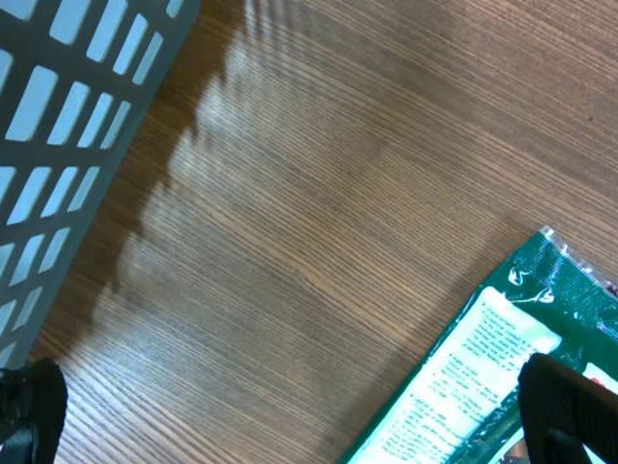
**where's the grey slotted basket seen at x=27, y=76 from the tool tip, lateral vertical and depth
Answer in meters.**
0.093 metres to the left / 0.058 metres up / 0.078 metres forward

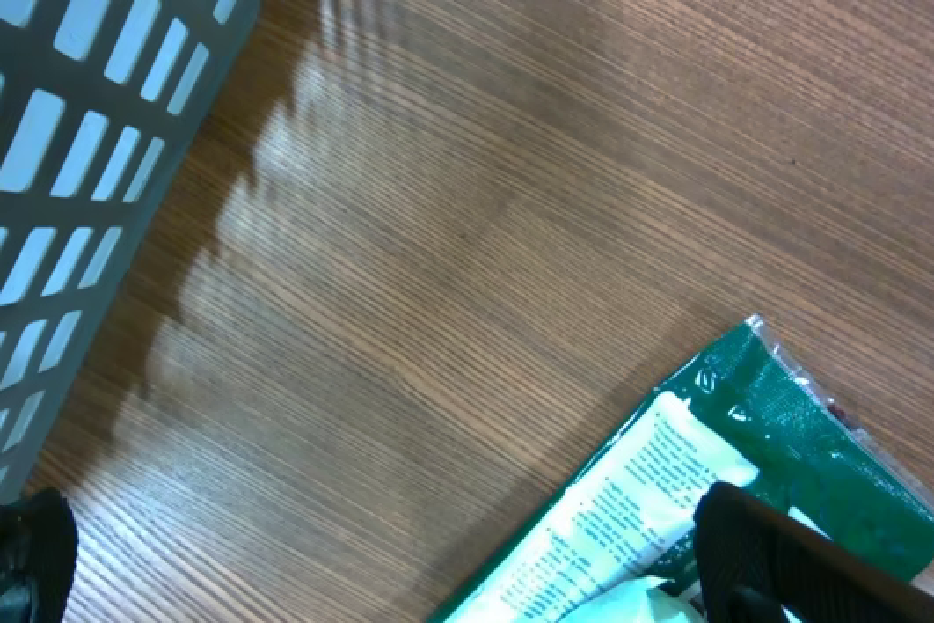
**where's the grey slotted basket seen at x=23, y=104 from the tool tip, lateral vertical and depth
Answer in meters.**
0.093 metres to the left / 0.058 metres up / 0.078 metres forward

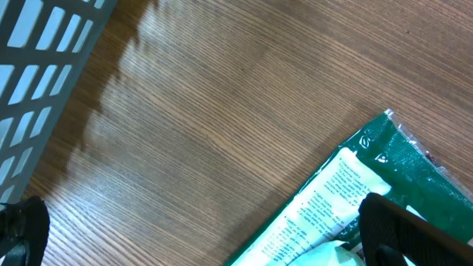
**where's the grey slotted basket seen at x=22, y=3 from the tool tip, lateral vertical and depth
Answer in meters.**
0.092 metres to the left / 0.058 metres up / 0.078 metres forward

